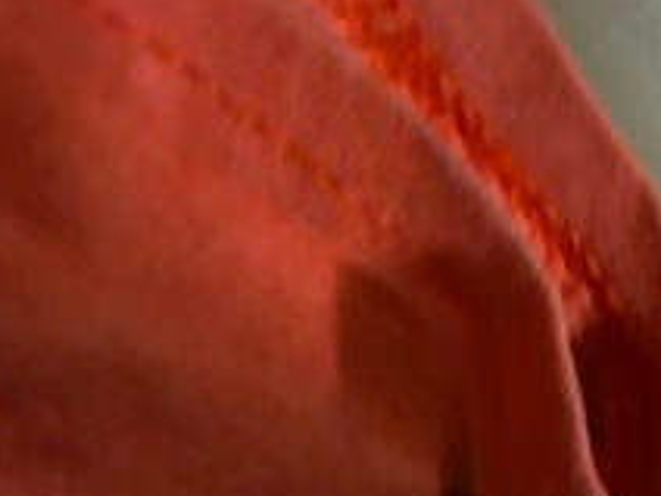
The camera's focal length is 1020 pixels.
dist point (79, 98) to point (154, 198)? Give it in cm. roughly 1.0 centimeters
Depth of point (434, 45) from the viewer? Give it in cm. roughly 7.9 centimeters
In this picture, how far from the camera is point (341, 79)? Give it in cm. roughly 8.0 centimeters
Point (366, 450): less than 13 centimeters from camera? yep
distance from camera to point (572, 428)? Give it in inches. roughly 3.5 inches
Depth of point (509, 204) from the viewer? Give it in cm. roughly 8.4 centimeters
